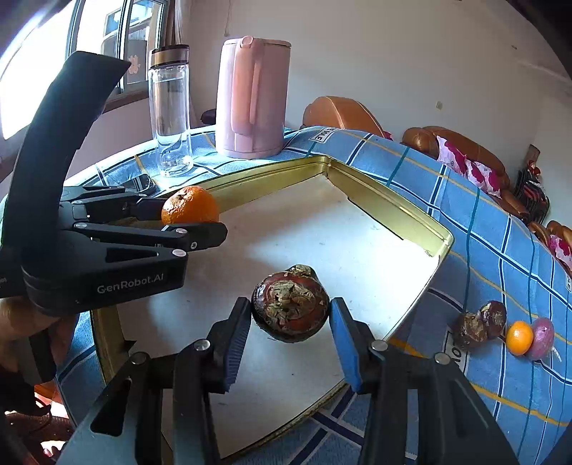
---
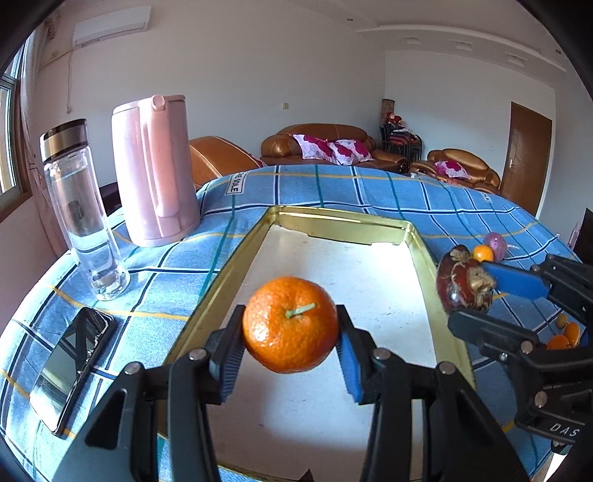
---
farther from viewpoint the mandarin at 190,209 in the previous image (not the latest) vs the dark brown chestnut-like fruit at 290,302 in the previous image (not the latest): mandarin
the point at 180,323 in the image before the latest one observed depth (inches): 5.3
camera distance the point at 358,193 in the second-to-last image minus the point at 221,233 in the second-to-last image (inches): 4.0
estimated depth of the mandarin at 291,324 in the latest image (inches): 3.4
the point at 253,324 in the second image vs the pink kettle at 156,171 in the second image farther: pink kettle at 156,171 in the second image
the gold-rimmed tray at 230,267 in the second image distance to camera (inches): 8.0
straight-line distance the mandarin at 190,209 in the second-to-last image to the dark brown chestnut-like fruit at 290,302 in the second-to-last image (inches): 3.7
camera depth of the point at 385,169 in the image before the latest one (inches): 12.6
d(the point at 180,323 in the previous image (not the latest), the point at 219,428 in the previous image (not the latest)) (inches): 3.1
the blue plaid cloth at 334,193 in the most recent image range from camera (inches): 15.8
